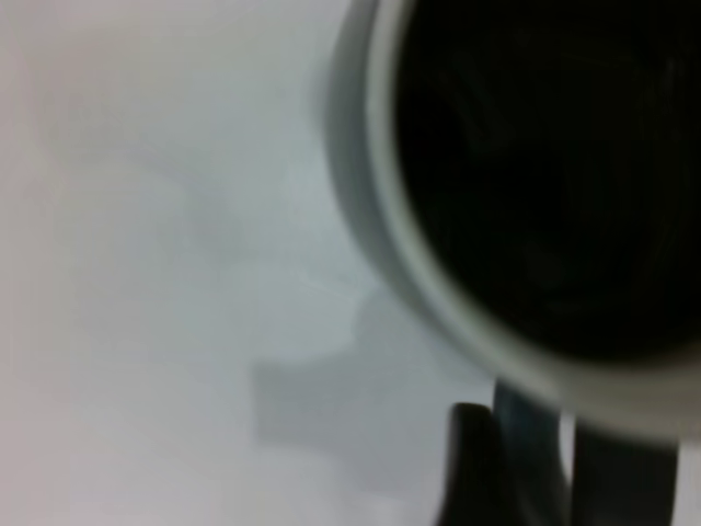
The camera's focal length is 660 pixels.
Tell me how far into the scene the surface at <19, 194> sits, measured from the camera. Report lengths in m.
0.19 meters

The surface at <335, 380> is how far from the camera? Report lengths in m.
0.20 meters

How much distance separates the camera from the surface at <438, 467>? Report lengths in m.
0.21 meters

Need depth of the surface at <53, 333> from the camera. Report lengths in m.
0.20 meters

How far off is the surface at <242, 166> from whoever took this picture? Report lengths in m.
0.19 meters

